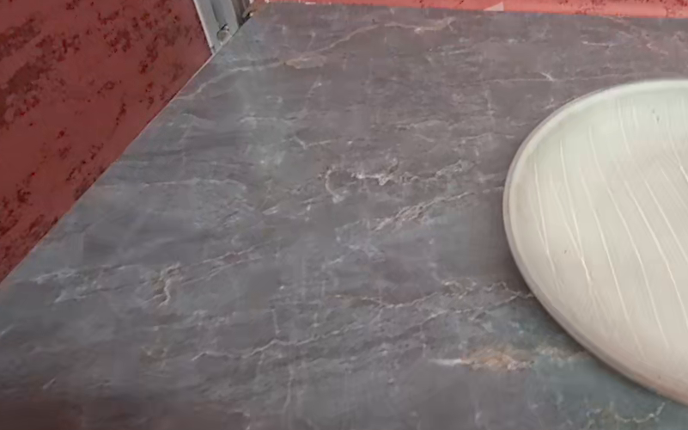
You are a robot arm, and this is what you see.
| front-most of point (46, 96), point (427, 396) | point (427, 396) |
| point (124, 22) or point (191, 411) farther away | point (124, 22) |
| point (575, 154) depth value | 28.5 centimeters |
| depth reading for point (390, 93) | 38.7 centimeters |
| point (554, 385) camera distance | 21.7 centimeters |
